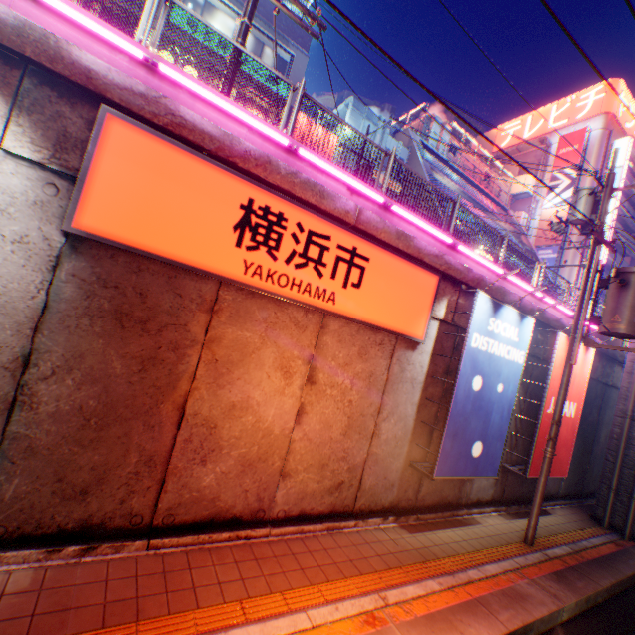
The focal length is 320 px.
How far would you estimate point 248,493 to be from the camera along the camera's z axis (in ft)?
18.5

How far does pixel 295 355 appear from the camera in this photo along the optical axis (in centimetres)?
586

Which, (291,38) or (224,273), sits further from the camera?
(291,38)

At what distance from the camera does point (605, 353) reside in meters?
12.5

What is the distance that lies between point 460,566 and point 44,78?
1025cm

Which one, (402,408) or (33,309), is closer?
(33,309)

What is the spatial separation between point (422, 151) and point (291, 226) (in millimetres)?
26387

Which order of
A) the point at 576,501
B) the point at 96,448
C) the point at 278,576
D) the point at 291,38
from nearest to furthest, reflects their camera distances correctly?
the point at 96,448 < the point at 278,576 < the point at 576,501 < the point at 291,38

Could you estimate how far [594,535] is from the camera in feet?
32.1

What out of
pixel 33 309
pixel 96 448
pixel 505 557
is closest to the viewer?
pixel 33 309

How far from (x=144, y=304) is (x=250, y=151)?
2.79m

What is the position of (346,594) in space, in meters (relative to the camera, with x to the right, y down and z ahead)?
(0.45, 4.25, 4.90)

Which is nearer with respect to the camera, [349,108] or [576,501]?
[576,501]

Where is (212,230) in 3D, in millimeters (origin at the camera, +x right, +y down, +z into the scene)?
(-1579, -1310, 4794)

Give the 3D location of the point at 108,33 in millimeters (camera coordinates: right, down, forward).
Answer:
(-2730, -3709, 4173)

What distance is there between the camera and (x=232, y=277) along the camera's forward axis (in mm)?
5008

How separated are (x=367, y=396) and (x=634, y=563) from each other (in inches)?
362

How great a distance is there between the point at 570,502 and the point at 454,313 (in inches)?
411

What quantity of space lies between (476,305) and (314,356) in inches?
160

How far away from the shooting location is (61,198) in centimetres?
401

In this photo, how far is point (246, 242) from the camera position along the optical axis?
507cm

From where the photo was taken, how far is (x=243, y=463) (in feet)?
18.2

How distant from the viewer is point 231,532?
5387 mm
